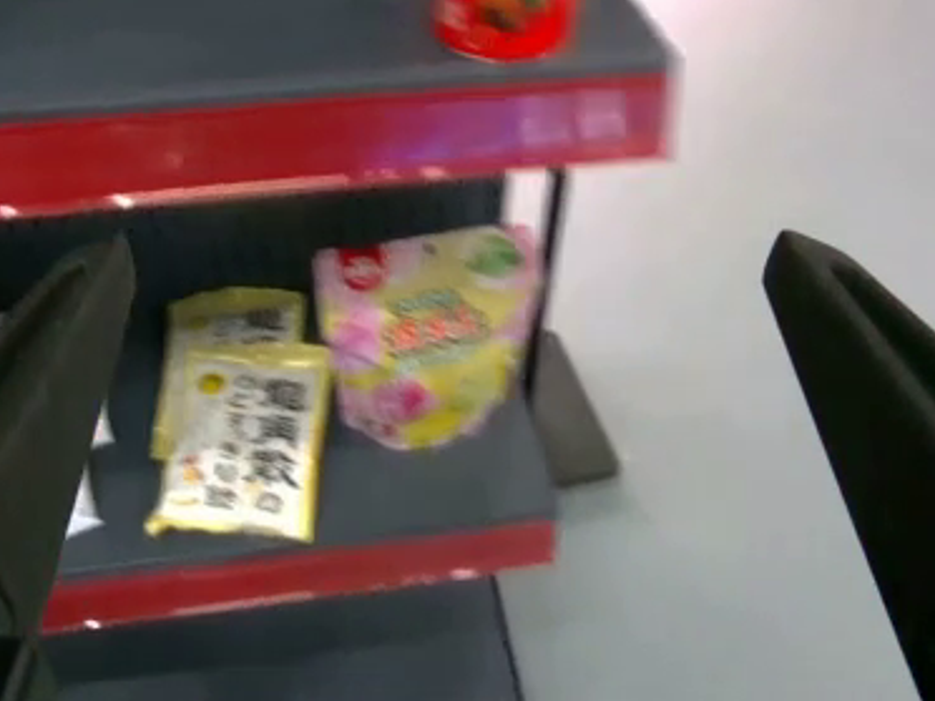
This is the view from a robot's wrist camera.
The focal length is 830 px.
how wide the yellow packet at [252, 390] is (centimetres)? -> 11.6 cm
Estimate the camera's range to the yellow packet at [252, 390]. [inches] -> 29.5 in
